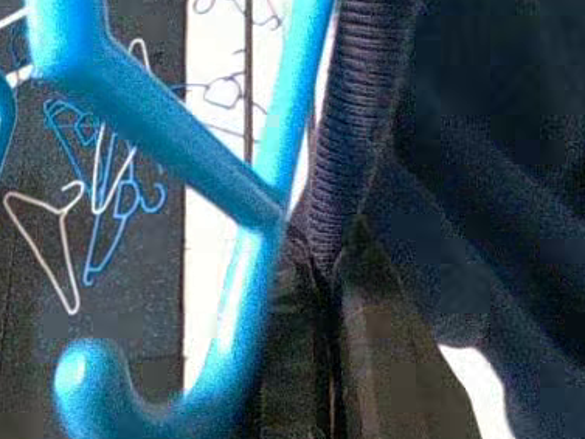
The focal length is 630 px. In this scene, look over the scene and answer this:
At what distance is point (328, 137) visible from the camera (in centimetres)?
6.5

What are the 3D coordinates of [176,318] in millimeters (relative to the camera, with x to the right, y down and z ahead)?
(-184, 157, 993)

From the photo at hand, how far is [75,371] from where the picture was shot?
0.152 feet

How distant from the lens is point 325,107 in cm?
6.4

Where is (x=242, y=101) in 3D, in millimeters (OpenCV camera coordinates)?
(-83, -196, 1037)

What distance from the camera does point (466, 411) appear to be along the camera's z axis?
0.057 metres

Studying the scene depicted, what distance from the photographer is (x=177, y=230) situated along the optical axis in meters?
1.032

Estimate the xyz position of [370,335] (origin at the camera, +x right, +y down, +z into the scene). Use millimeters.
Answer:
(7, 10, 58)

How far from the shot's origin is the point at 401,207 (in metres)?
0.092

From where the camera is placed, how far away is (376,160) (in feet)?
0.214

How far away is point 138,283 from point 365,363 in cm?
102.1

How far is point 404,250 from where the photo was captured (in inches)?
3.68

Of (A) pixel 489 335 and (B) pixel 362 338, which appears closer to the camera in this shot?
(B) pixel 362 338

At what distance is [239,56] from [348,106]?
1.044m

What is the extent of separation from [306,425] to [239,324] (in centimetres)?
1.0

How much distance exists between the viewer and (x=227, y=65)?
107.3 cm

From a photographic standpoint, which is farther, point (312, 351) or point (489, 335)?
point (489, 335)

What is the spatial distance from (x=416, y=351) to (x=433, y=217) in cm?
4.1

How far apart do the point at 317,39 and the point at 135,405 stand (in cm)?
3.7

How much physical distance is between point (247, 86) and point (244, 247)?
1.015 meters
